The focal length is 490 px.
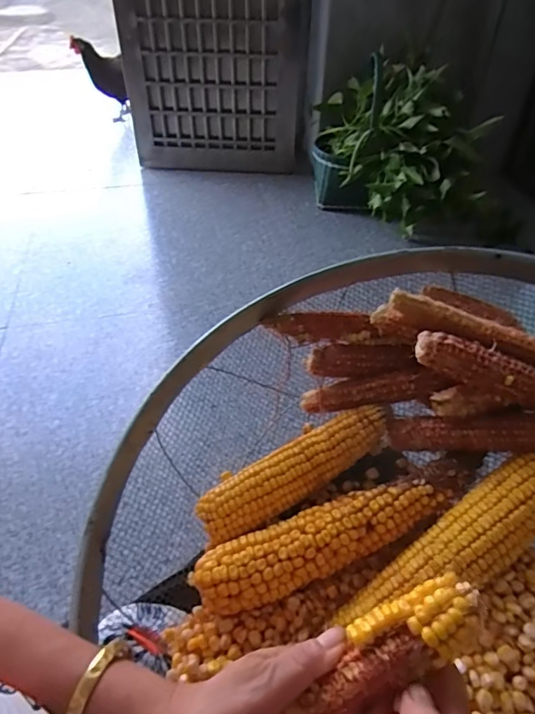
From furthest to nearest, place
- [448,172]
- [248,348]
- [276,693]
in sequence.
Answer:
[448,172]
[248,348]
[276,693]

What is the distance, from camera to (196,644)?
37.1 cm

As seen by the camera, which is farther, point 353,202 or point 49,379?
point 353,202

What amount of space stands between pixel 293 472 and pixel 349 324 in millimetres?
148

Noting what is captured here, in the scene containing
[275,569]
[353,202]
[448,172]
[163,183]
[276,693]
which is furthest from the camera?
[163,183]

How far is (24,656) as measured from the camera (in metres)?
0.279

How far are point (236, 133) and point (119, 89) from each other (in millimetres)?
634

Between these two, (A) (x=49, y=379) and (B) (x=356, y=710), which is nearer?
(B) (x=356, y=710)

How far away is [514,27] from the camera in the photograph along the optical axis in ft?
5.082

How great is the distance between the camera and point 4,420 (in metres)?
0.986

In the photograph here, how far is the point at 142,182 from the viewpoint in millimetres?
1796

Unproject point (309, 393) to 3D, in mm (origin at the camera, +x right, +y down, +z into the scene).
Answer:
(41, 35, 474)

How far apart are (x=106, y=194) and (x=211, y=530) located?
5.262 feet

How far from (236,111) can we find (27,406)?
1.256 metres

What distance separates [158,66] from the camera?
5.293 feet

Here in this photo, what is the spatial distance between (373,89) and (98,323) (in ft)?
3.447

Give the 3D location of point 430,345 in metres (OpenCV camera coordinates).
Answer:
(0.128, -0.009, 0.383)

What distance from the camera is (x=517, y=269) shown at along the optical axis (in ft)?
1.397

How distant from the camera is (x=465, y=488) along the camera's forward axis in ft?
1.324

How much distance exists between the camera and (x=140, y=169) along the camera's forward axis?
185.4 centimetres

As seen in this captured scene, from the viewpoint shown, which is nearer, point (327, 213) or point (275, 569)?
point (275, 569)

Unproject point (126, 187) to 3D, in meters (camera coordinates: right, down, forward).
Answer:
(-0.515, -0.615, 1.775)

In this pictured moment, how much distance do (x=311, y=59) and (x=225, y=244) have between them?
75.6 centimetres
